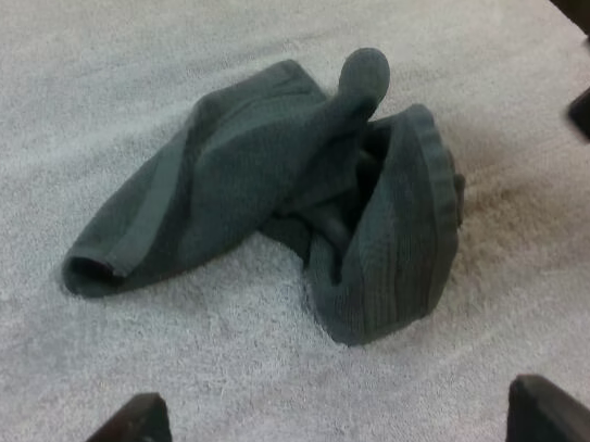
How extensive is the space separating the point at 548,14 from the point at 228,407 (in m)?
0.51

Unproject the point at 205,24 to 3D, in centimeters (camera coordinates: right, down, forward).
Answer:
(-7.4, -16.3, 55.5)

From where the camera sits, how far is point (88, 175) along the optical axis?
45.3 centimetres

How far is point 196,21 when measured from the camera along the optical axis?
555 mm

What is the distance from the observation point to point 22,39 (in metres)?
0.51

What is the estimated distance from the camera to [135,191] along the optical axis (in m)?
0.43

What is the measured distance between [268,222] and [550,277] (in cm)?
21.4

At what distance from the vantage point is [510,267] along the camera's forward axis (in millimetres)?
487

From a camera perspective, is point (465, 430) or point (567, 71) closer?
point (465, 430)

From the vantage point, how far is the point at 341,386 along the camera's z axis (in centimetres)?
40.9

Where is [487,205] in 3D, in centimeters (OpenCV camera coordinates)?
(14.9, -1.2, 51.4)

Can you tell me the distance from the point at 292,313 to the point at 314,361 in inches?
1.35

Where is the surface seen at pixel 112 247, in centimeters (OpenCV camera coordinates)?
(-11.2, 1.6, 40.9)

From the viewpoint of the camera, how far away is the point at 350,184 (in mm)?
457

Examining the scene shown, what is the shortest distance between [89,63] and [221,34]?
0.363ft

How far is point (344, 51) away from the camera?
1.887 feet

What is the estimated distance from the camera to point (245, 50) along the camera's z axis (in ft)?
1.80

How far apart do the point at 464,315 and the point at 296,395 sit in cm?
13.6

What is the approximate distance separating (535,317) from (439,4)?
0.33 metres

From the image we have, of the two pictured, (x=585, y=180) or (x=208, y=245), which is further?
(x=585, y=180)

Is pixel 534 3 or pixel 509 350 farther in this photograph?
pixel 534 3
